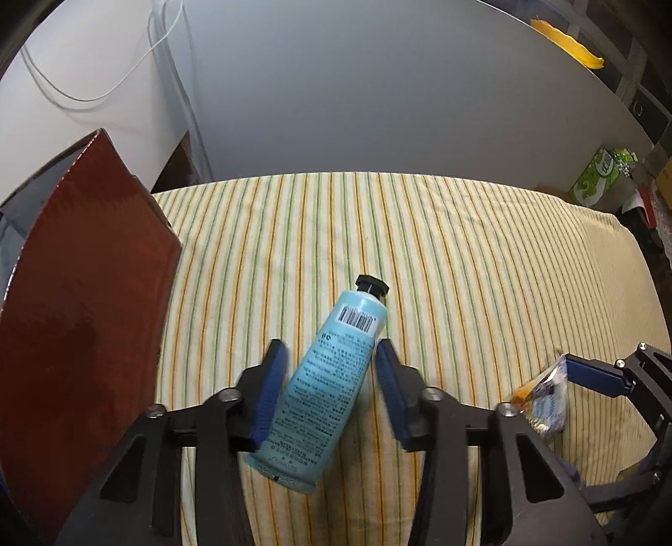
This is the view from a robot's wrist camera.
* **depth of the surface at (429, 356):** 12.4 cm
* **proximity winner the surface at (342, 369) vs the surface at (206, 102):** the surface at (342, 369)
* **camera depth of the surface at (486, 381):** 11.6 cm
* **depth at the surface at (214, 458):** 4.4 cm
